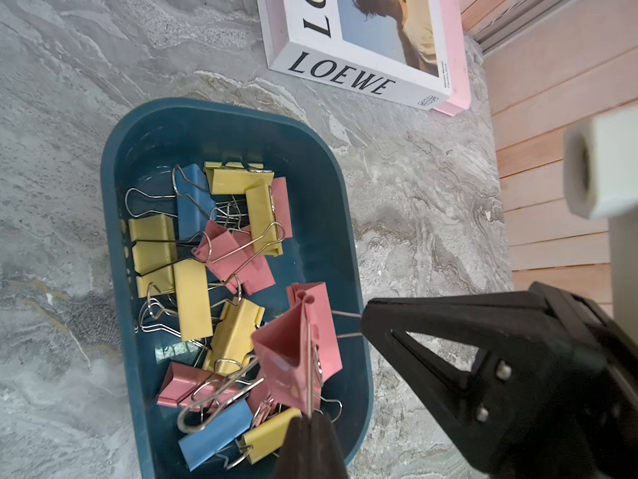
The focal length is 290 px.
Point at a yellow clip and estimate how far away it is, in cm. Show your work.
Pixel: (189, 270)
Edge pixels: (177, 301), (208, 297)
Apparent size = sqrt((208 - 177)^2 + (301 - 297)^2) = 31 px
True size: about 2.0 cm
Depth = focal length * true size / apparent size = 290 * 2.0 / 31 = 18.7 cm
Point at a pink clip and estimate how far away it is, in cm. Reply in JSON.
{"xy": [278, 184], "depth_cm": 24.7}
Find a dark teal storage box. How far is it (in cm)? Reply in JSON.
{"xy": [175, 131], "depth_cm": 18.0}
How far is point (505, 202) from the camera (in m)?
0.610
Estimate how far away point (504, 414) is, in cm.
11.0
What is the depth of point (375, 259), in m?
0.341
